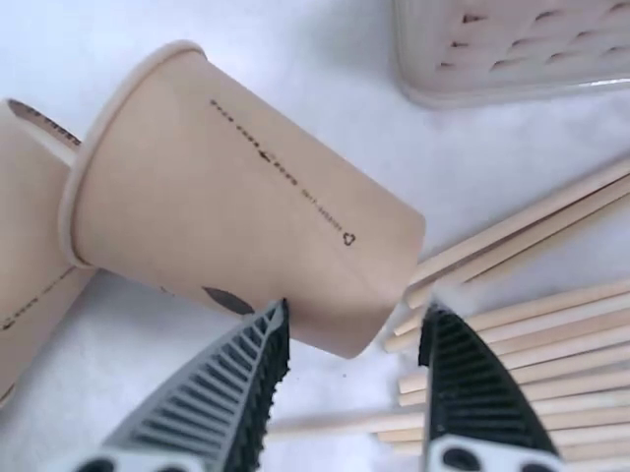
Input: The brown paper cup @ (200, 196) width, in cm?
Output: I'd estimate 5.8 cm.
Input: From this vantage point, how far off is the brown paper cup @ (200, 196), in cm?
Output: Roughly 11.1 cm from the viewpoint.
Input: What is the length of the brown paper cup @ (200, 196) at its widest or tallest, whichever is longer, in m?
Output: Looks like 0.089 m.
